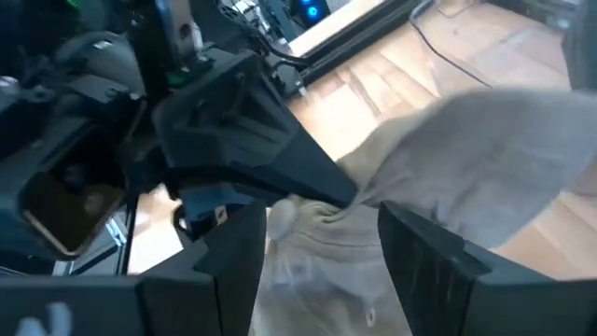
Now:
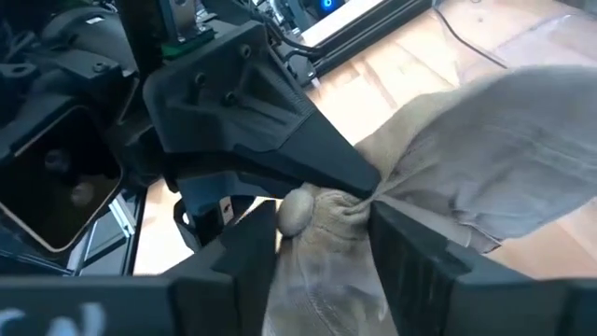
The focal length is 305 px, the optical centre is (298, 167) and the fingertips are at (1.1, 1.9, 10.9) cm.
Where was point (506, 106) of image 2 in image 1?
[466, 126]
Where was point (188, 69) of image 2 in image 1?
[192, 97]
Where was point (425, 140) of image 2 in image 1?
[397, 156]
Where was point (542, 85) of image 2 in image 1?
[495, 106]
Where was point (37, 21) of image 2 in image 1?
[50, 44]
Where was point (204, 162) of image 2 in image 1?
[203, 176]
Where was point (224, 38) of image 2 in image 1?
[223, 68]
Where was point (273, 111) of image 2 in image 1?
[265, 131]
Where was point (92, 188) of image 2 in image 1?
[102, 197]
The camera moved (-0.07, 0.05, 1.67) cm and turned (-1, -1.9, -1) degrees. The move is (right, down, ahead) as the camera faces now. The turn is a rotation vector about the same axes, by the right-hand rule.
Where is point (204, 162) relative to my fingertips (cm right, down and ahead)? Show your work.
Same point in image 1: (203, 176)
Lens distortion: small
With the camera's turn undone = (203, 176) rotated by (1, 1.9, 1) degrees = (214, 169)
Shift in x = 214 - 204 = 10 px
Pixels from centre = 214 - 298 = -84 px
Depth = (focal length * move right - pixels from centre * move ahead) / shift = (305 * (-0.07) - (-84) * 1.67) / 10 = (-21.35 - (-140.28)) / 10 = 118.93 / 10 = 11.9 cm
Right of the camera = (x - centre x) * depth / focal length = (204 - 298) * 11.9 / 305 = -3.7 cm
Down from the camera = (y - centre y) * depth / focal length = (162 - 167) * 11.9 / 305 = -0.2 cm
Offset = (right, down, depth) - fingertips = (-3.7, -0.2, 11.9) - (1.1, 1.9, 10.9) = (-4.8, -2.1, 1.0) cm
Between the fingers? no
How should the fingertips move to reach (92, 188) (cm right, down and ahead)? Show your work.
Same point in image 1: (102, 197)
Lens distortion: small
With the camera's turn undone = (102, 197) rotated by (1, 1.9, 1) degrees = (116, 188)
Shift in x = 116 - 92 = 24 px
Pixels from centre = 116 - 298 = -182 px
Depth = (focal length * move right - pixels from centre * move ahead) / shift = (305 * (-0.07) - (-182) * 1.67) / 24 = (-21.35 - (-303.94)) / 24 = 282.59 / 24 = 11.8 cm
Right of the camera = (x - centre x) * depth / focal length = (92 - 298) * 11.8 / 305 = -8.0 cm
Down from the camera = (y - centre y) * depth / focal length = (188 - 167) * 11.8 / 305 = 0.8 cm
Offset = (right, down, depth) - fingertips = (-8.0, 0.8, 11.8) - (1.1, 1.9, 10.9) = (-9.1, -1.1, 0.9) cm
Between the fingers? no
